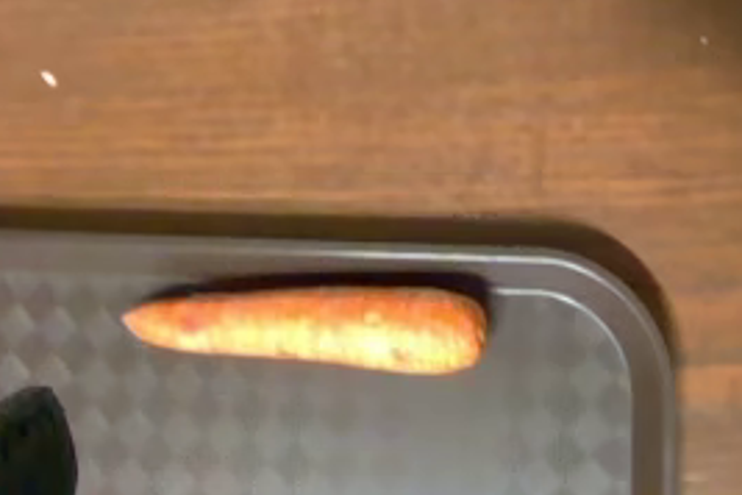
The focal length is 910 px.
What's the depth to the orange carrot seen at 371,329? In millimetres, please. 306 mm.
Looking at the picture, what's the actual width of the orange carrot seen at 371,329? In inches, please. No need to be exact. 1 in.
